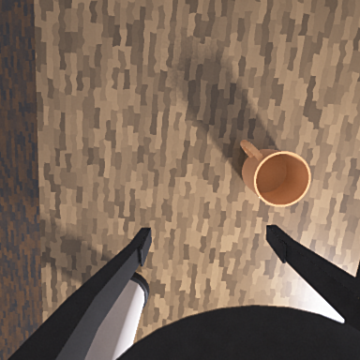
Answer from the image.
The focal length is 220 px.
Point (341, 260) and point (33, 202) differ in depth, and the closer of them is point (341, 260).
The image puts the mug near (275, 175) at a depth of 15.7 inches.
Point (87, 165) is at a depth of 16.6 inches.
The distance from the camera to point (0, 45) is 41.9 inches.
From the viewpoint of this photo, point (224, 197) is 16.4 inches away.
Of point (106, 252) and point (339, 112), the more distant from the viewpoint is point (106, 252).
